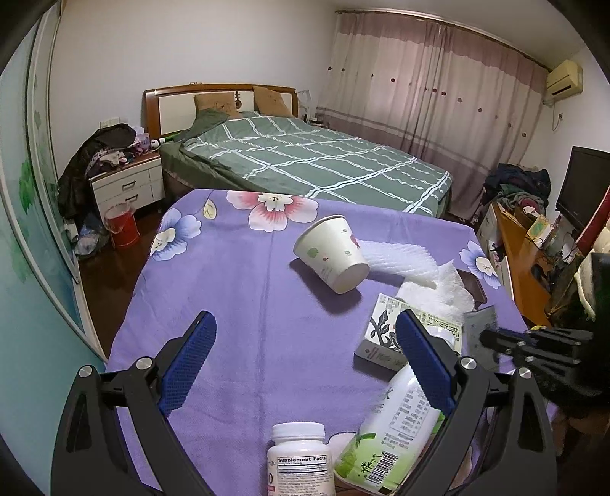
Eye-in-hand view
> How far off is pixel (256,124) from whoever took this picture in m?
About 1.89 m.
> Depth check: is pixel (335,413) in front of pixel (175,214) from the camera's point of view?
Yes.
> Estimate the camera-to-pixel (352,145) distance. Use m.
About 1.92 m.
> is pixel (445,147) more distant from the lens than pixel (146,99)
Yes.
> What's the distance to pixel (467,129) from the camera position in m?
About 2.01 m.
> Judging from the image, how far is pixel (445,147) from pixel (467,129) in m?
About 0.40 m.
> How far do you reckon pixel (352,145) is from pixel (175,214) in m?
About 1.90 m.
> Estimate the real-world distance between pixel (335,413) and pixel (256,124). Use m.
About 2.20 m.
